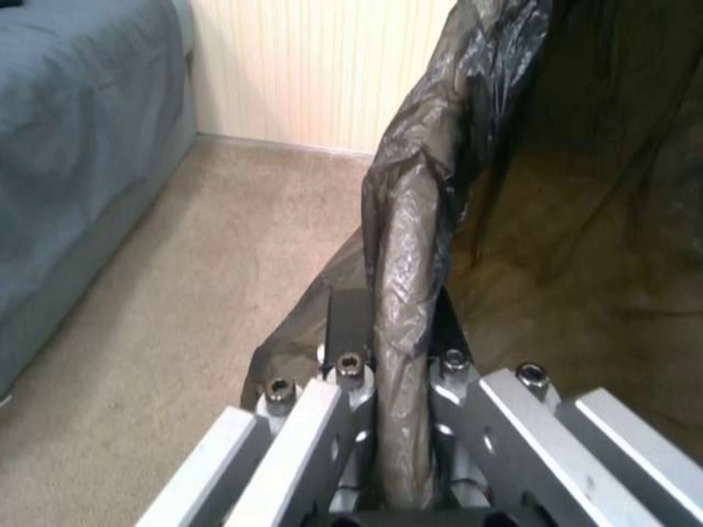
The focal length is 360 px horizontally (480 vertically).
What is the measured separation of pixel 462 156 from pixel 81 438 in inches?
21.46

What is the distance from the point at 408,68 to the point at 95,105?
66.1 cm

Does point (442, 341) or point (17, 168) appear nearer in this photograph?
point (442, 341)

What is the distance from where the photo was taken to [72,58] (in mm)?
493

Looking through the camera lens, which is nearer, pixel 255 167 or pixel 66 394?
pixel 66 394

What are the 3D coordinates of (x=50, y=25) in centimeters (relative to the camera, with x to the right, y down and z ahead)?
(-42.7, -26.3, 51.2)

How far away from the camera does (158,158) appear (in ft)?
2.261

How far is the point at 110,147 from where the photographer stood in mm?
553

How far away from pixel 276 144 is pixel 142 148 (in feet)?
1.317

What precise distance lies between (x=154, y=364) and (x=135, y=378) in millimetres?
27

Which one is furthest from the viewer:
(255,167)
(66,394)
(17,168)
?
(255,167)

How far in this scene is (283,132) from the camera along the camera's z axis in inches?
38.33

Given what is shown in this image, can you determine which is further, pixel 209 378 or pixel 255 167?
pixel 255 167

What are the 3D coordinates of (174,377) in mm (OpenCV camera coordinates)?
(-254, 119, 525)

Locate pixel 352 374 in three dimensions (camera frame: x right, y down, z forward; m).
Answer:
(0.001, 0.022, 0.100)

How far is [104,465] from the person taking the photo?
17.37 inches

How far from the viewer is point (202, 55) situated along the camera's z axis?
2.877 ft

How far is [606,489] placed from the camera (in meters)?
0.063

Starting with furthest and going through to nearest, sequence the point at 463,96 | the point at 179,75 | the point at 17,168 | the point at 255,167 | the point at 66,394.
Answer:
the point at 255,167
the point at 179,75
the point at 66,394
the point at 17,168
the point at 463,96

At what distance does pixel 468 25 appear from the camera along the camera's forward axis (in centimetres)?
11.5

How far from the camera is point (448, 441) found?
10.0cm

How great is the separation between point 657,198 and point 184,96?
2.935 feet

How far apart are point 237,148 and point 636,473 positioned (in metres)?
0.985
